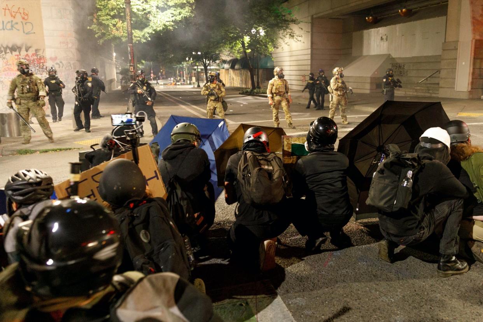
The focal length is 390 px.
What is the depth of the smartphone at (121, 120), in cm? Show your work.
Edge pixels: (111, 120), (135, 118)
Real size parallel to the image plane ~ 25.5 cm
Size in the image = sqrt((135 - 111)**2 + (120 - 118)**2) = 24 px
Depth = focal length * real size / size in the image = 390 * 25.5 / 24 = 414.4 cm
